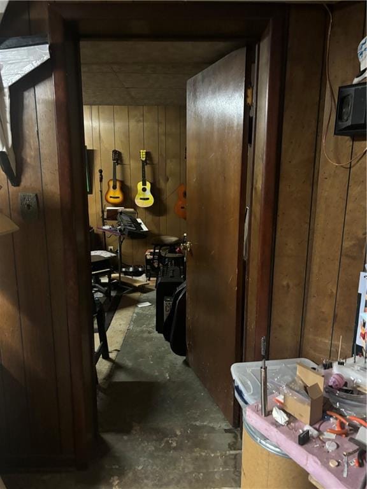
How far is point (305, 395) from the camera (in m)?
1.004
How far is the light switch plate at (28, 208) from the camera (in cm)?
140.5
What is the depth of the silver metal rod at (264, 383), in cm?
102.7
